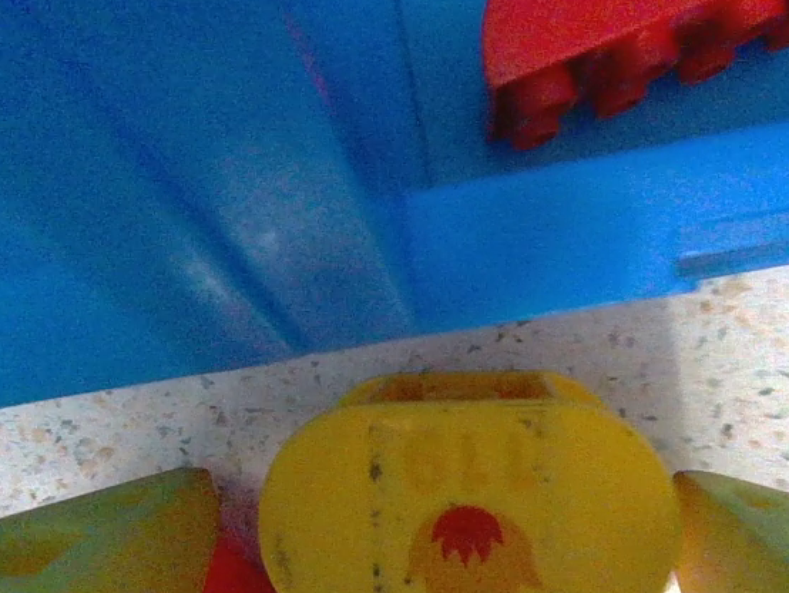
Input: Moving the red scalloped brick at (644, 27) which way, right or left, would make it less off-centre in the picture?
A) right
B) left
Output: B
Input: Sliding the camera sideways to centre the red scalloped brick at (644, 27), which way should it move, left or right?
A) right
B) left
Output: A
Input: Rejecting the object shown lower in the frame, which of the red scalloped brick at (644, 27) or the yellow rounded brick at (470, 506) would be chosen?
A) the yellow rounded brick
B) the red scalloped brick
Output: B
